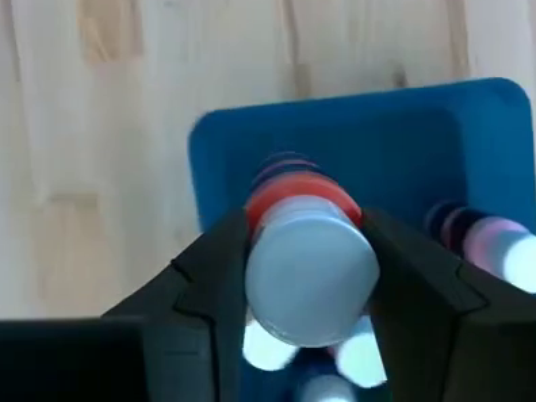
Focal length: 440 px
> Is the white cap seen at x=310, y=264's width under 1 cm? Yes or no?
No.
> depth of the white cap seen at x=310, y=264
Somewhere near 83 mm.
